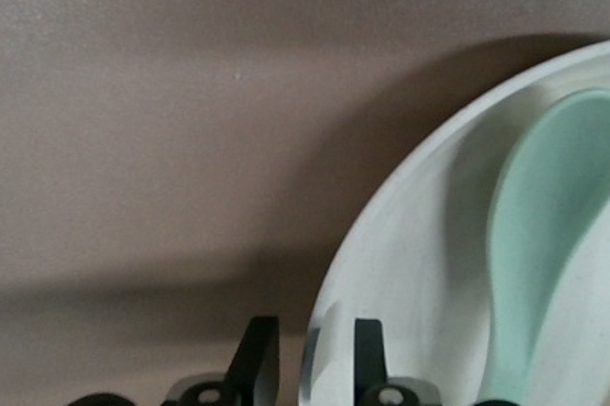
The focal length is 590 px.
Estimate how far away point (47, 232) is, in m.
0.158
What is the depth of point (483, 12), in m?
0.162
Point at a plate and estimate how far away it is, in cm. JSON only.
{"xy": [408, 284], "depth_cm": 17.5}
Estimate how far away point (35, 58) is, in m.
0.144
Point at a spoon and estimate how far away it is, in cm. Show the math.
Pixel: (545, 208)
Endpoints: (490, 336), (599, 93)
Size in the image = √((599 - 490)² + (336 - 93)²) = 266 px
Actual size ≈ 7.6 cm
Distance = focal length · actual size / size in the image = 590 · 7.6 / 266 = 16.9 cm
